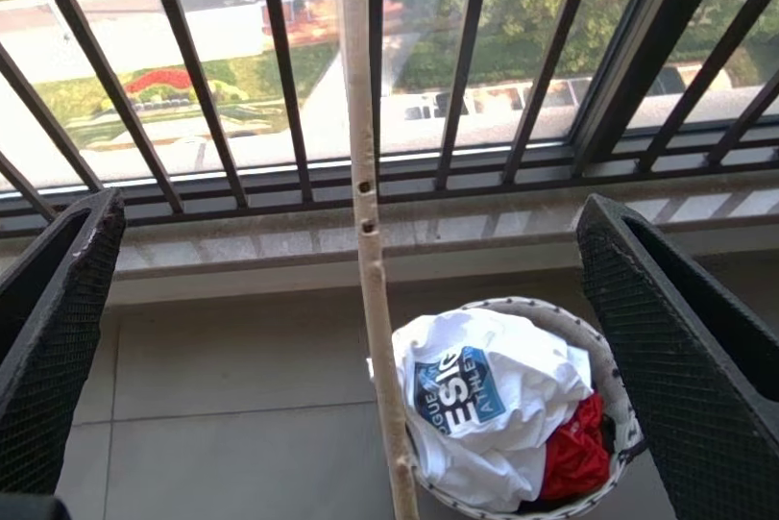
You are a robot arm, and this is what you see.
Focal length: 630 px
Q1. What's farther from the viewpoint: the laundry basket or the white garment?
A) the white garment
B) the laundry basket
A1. B

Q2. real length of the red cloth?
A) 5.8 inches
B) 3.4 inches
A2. A

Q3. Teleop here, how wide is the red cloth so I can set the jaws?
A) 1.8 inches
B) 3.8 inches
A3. B

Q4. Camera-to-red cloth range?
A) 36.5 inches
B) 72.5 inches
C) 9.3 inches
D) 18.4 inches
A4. A

